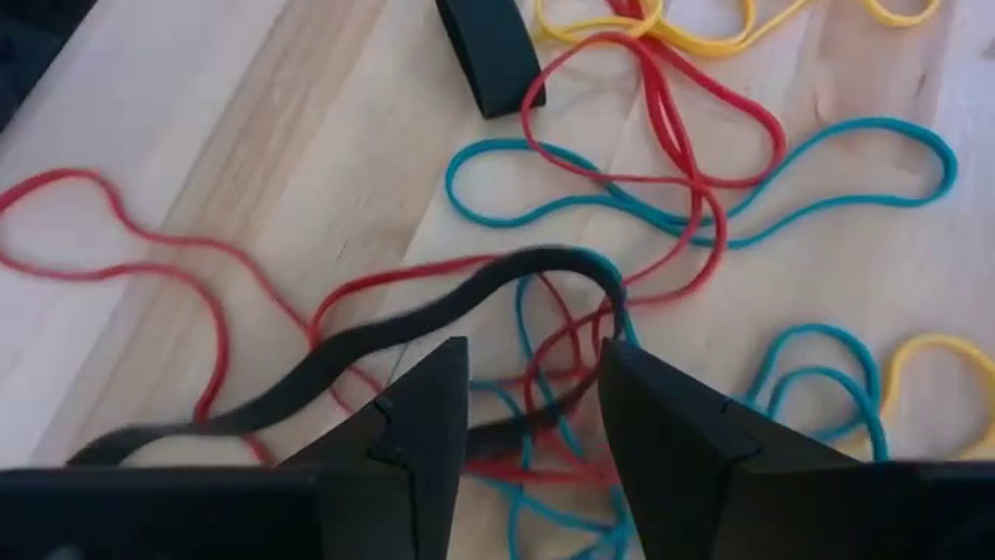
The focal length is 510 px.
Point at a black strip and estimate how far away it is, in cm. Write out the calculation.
Pixel: (485, 25)
Edges: (461, 62), (527, 35)
Span in pixels = √((527 - 461)² + (62 - 35)²) = 71 px
True span ≈ 2.1 cm
Depth = focal length × true span / span in pixels = 510 × 2.1 / 71 = 15.1 cm
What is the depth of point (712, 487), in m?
0.07
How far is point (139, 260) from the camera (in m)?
0.15
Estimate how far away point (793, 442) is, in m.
0.07
